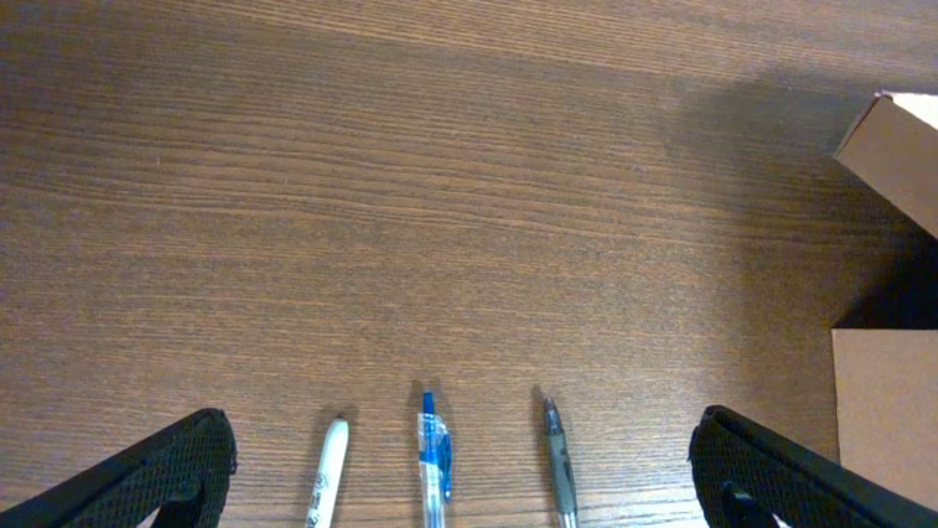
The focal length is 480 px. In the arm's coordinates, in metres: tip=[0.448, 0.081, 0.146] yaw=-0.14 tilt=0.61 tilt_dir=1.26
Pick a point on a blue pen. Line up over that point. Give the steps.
Blue pen: at (431, 427)
Spot straight below the gripper: (431, 371)
Offset right in the picture ≈ 0.001 m
Offset up in the picture ≈ -0.026 m
Picture right, in the arm's axes = (cos(yaw), sin(yaw)) = (cos(-0.14), sin(-0.14)) = (0.990, -0.140)
Picture up, in the arm's axes = (-sin(yaw), cos(yaw)) = (0.140, 0.990)
Move = offset right × picture right + offset up × picture up = 0.001 × (0.990, -0.140) + (-0.026) × (0.140, 0.990) = (-0.003, -0.026) m
Target = tip + move = (0.448, 0.081) + (-0.003, -0.026) = (0.445, 0.055) m
Distance to move = √((-0.003)² + (-0.026)²) = 0.026 m
Lined up before the move (within 0.02 m)? 0.026 ≥ 0.02, so no
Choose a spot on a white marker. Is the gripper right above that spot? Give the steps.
White marker: at (337, 434)
Spot straight below the gripper: (431, 371)
Offset right in the picture ≈ -0.045 m
Offset up in the picture ≈ -0.030 m
Picture right, in the arm's axes = (cos(yaw), sin(yaw)) = (cos(-0.14), sin(-0.14)) = (0.990, -0.140)
Picture up, in the arm's axes = (-sin(yaw), cos(yaw)) = (0.140, 0.990)
Move = offset right × picture right + offset up × picture up = -0.045 × (0.990, -0.140) + (-0.030) × (0.140, 0.990) = (-0.049, -0.023) m
Target = tip + move = (0.448, 0.081) + (-0.049, -0.023) = (0.399, 0.058) m
Distance to move = √((-0.049)² + (-0.023)²) = 0.054 m
Lined up (within 0.02 m)? 0.054 ≥ 0.02, so no
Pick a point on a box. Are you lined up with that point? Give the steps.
Box: at (887, 332)
Spot straight below the gripper: (431, 371)
Offset right in the picture ≈ 0.239 m
Offset up in the picture ≈ 0.024 m
Picture right, in the arm's axes = (cos(yaw), sin(yaw)) = (cos(-0.14), sin(-0.14)) = (0.990, -0.140)
Picture up, in the arm's axes = (-sin(yaw), cos(yaw)) = (0.140, 0.990)
Move = offset right × picture right + offset up × picture up = 0.239 × (0.990, -0.140) + 0.024 × (0.140, 0.990) = (0.240, -0.010) m
Target = tip + move = (0.448, 0.081) + (0.240, -0.010) = (0.688, 0.071) m
Distance to move = √(0.240² + (-0.010)²) = 0.240 m
Lined up (within 0.02 m)? 0.240 ≥ 0.02, so no
